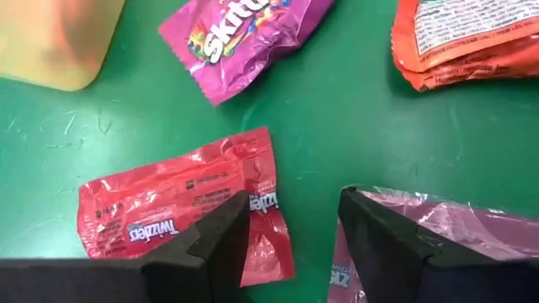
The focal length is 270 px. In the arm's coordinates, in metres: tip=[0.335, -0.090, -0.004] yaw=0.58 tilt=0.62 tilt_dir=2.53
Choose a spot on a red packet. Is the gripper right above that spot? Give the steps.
Red packet: pixel (143, 203)
Where the gripper would land: (299, 202)
Gap right in the image ≈ -0.073 m
Gap up in the image ≈ 0.000 m
Image right, in the arm's axes = (cos(yaw), sin(yaw)) = (cos(0.58), sin(0.58)) = (0.836, 0.548)
Image up, in the arm's axes = (-sin(yaw), cos(yaw)) = (-0.548, 0.836)
Move = gap right × image right + gap up × image up = -0.073 × (0.836, 0.548) + 0.000 × (-0.548, 0.836) = (-0.061, -0.040) m
Goal = tip + move = (0.335, -0.090) + (-0.061, -0.040) = (0.274, -0.130) m
Distance to move = √((-0.061)² + (-0.040)²) = 0.073 m
Lined up (within 0.02 m)? 0.073 ≥ 0.02, so no
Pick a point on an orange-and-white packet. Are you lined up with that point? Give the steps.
Orange-and-white packet: pixel (463, 40)
Where the gripper would land: (299, 202)
Gap right in the image ≈ 0.062 m
Gap up in the image ≈ 0.053 m
Image right, in the arm's axes = (cos(yaw), sin(yaw)) = (cos(0.58), sin(0.58)) = (0.836, 0.548)
Image up, in the arm's axes = (-sin(yaw), cos(yaw)) = (-0.548, 0.836)
Move = gap right × image right + gap up × image up = 0.062 × (0.836, 0.548) + 0.053 × (-0.548, 0.836) = (0.023, 0.078) m
Goal = tip + move = (0.335, -0.090) + (0.023, 0.078) = (0.358, -0.012) m
Distance to move = √(0.023² + 0.078²) = 0.081 m
Lined up (within 0.02 m)? 0.081 ≥ 0.02, so no
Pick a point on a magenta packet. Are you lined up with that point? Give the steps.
Magenta packet: pixel (227, 36)
Where the gripper would land: (299, 202)
Gap right in the image ≈ -0.029 m
Gap up in the image ≈ 0.075 m
Image right, in the arm's axes = (cos(yaw), sin(yaw)) = (cos(0.58), sin(0.58)) = (0.836, 0.548)
Image up, in the arm's axes = (-sin(yaw), cos(yaw)) = (-0.548, 0.836)
Move = gap right × image right + gap up × image up = -0.029 × (0.836, 0.548) + 0.075 × (-0.548, 0.836) = (-0.065, 0.047) m
Goal = tip + move = (0.335, -0.090) + (-0.065, 0.047) = (0.270, -0.043) m
Distance to move = √((-0.065)² + 0.047²) = 0.080 m
Lined up (within 0.02 m)? 0.080 ≥ 0.02, so no
